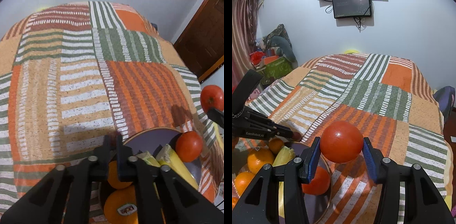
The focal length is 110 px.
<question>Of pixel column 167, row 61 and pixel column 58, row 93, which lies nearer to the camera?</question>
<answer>Pixel column 58, row 93.</answer>
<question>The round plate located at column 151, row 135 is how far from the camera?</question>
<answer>6.0 in.</answer>
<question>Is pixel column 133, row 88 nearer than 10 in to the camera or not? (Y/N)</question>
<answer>Y.</answer>
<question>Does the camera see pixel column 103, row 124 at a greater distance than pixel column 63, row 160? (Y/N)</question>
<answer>Y.</answer>
